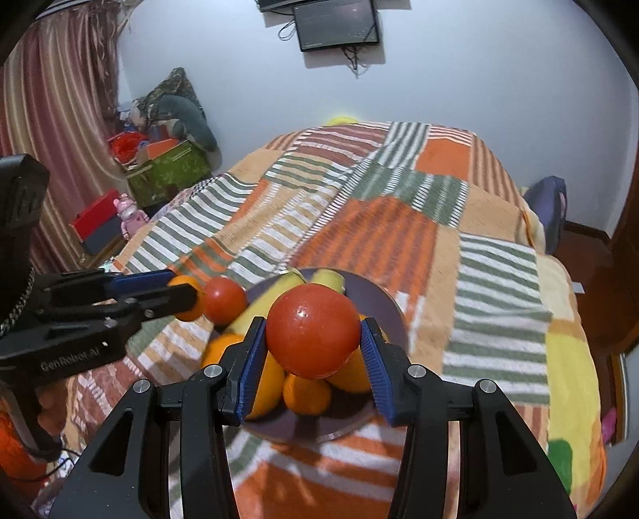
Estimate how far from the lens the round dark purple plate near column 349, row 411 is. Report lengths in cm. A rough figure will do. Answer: 16 cm
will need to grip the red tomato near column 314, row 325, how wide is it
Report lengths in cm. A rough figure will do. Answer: 4 cm
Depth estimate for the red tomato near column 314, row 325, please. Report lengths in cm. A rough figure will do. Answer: 10 cm
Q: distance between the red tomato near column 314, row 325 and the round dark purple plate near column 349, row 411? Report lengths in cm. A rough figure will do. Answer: 11 cm
